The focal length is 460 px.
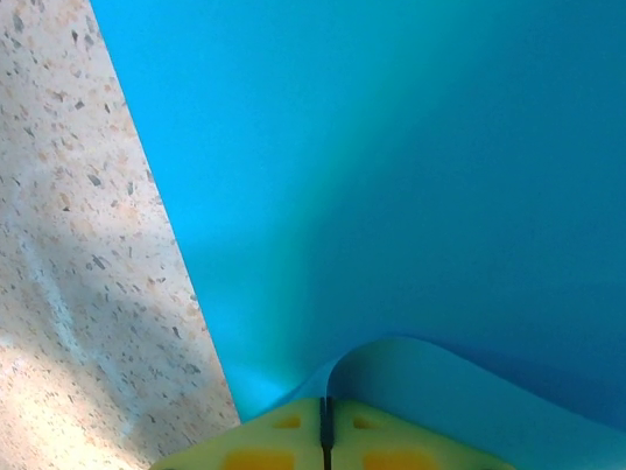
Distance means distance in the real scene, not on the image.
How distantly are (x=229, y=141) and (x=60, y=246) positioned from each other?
0.266ft

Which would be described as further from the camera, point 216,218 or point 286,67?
point 216,218

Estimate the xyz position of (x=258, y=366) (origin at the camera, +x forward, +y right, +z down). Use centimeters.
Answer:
(10.4, -1.3, 3.0)

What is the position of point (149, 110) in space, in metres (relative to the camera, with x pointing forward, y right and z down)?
(0.088, -0.031, -0.024)

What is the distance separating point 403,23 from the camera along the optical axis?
0.187 ft

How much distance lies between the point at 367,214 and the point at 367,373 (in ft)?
0.099

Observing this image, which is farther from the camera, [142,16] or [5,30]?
[5,30]

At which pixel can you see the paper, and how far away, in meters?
(413, 144), 0.062 meters

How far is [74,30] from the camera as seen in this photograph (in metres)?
0.090

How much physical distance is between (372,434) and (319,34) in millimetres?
61

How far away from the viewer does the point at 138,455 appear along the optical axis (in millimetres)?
174

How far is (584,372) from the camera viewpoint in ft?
0.202

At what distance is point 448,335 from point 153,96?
0.067 metres

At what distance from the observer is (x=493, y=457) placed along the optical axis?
0.064 m

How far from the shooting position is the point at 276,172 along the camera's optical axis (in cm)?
7.7

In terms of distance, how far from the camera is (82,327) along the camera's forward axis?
0.149 m

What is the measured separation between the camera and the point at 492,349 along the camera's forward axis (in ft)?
0.223

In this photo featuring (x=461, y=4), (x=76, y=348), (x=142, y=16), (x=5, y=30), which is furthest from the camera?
(x=76, y=348)
